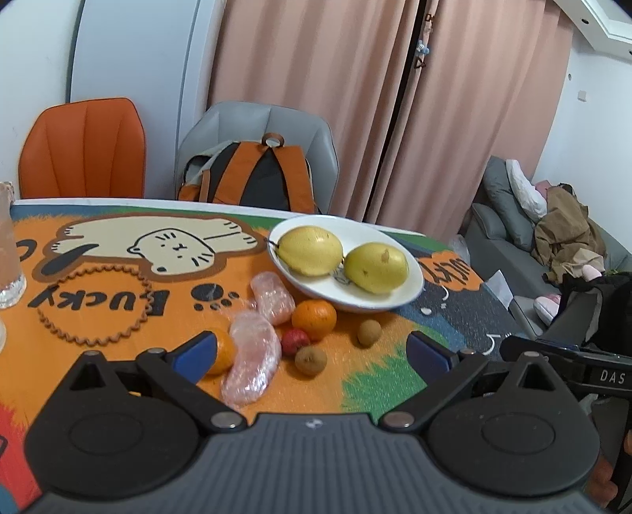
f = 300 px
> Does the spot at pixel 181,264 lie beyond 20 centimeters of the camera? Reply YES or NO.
YES
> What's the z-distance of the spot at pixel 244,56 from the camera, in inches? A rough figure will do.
Approximately 45 inches
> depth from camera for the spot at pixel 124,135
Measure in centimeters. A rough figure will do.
Approximately 75 centimeters
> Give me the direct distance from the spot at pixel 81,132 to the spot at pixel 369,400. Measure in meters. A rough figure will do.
Approximately 1.10 meters
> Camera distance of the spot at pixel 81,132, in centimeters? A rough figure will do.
Approximately 68 centimeters
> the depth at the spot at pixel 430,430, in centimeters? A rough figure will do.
Approximately 5 centimeters
